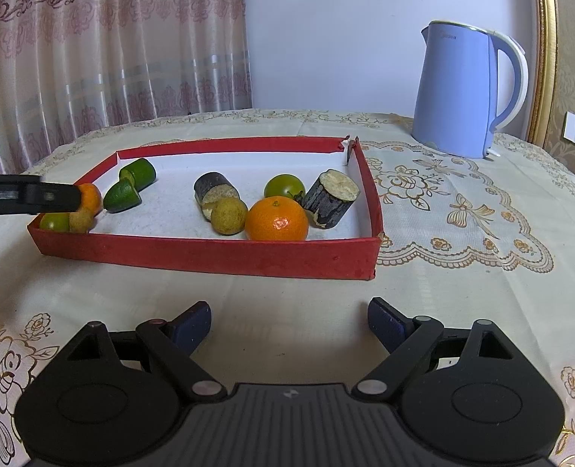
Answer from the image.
- distance from the point at (385, 122) to the point at (251, 196)? Measure in metres.
- Roughly 0.390 m
- distance from the point at (441, 134) to the point at (193, 101)? Measure in metres.
- Roughly 1.055 m
- distance from the point at (303, 262) to the point at (491, 226)? Measure in metres.
- Roughly 0.201 m
- More than 1.6 m between the camera and the point at (193, 101)? Answer yes or no.
- No
